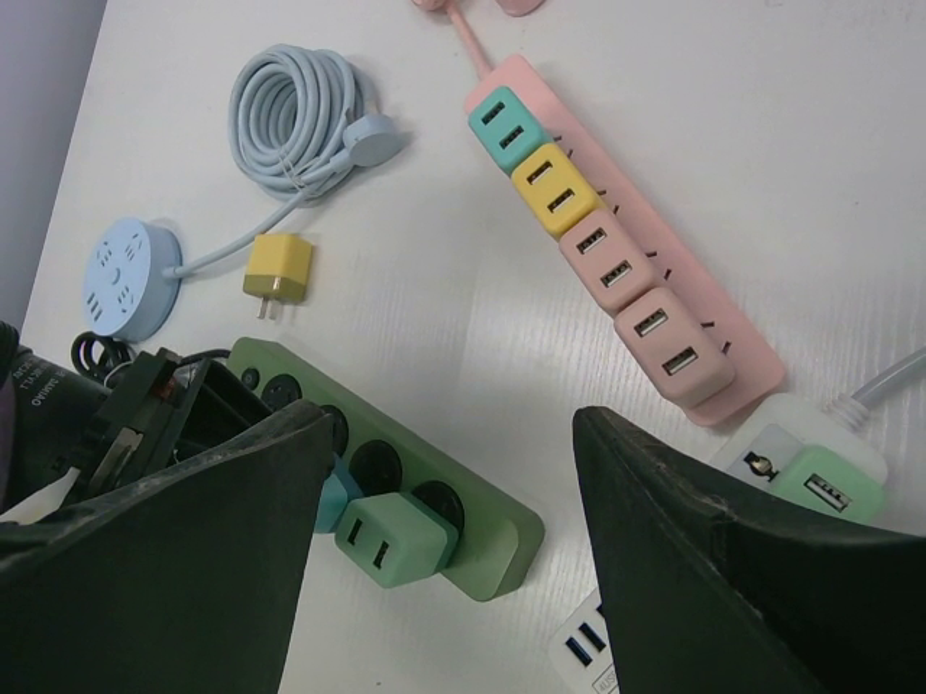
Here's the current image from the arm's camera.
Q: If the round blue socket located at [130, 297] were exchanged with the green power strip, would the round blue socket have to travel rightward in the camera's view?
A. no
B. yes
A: B
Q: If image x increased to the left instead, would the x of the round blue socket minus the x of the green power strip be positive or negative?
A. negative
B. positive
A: B
